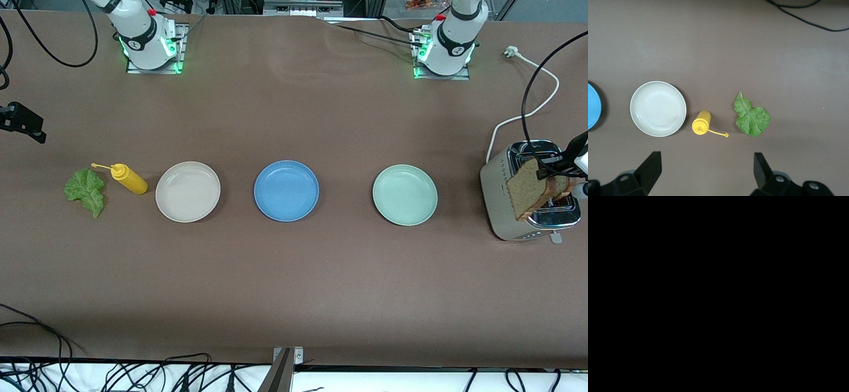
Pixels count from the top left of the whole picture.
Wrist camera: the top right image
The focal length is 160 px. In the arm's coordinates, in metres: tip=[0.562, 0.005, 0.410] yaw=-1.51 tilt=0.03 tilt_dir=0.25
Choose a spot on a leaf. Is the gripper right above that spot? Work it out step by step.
Leaf: at (752, 116)
Where the gripper would land: (716, 105)
Error right in the image ≈ 0.128 m
Error up in the image ≈ -0.038 m
Image right, in the arm's axes = (cos(yaw), sin(yaw)) = (cos(-1.51), sin(-1.51)) = (0.061, -0.998)
Image up, in the arm's axes = (-sin(yaw), cos(yaw)) = (0.998, 0.061)
Move = error right × image right + error up × image up = 0.128 × (0.061, -0.998) + (-0.038) × (0.998, 0.061) = (-0.030, -0.130) m
New position = tip + move = (0.562, 0.005) + (-0.030, -0.130) = (0.532, -0.125) m
Distance to move = √((-0.030)² + (-0.130)²) = 0.133 m
Lined up (within 0.02 m)? 0.133 ≥ 0.02, so no
